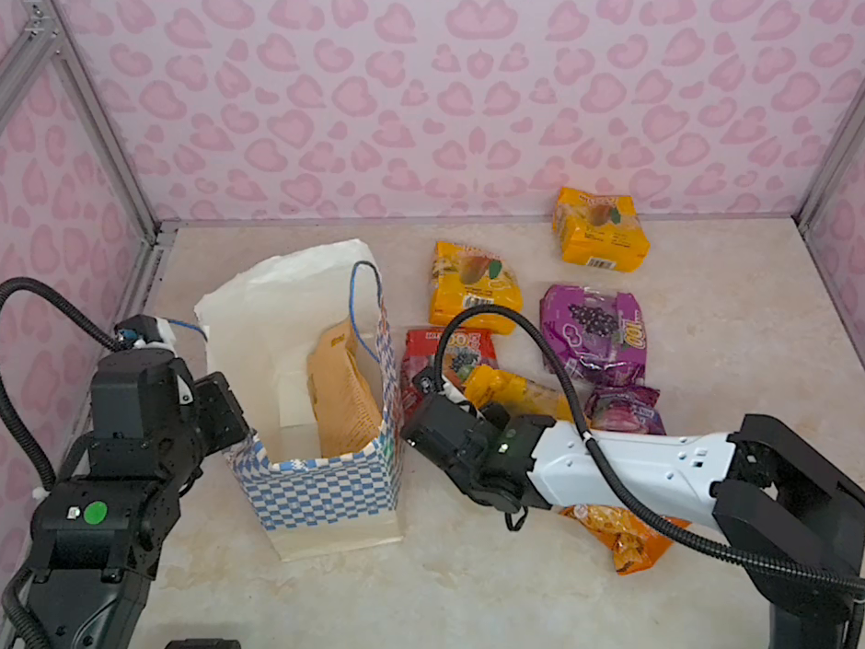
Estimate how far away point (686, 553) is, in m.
0.858
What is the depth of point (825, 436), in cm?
96.6
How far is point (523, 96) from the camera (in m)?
1.081
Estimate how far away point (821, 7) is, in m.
0.969
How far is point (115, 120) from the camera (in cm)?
108.9
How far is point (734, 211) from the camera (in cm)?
126.4
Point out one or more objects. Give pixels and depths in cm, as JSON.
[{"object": "yellow snack bag", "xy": [592, 228], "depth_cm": 110.9}]
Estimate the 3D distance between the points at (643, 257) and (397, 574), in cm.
62.5
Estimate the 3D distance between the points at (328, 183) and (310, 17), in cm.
30.6
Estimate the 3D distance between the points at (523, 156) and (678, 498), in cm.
74.0
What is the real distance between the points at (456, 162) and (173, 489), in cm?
77.7
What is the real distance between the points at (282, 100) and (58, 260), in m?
0.405
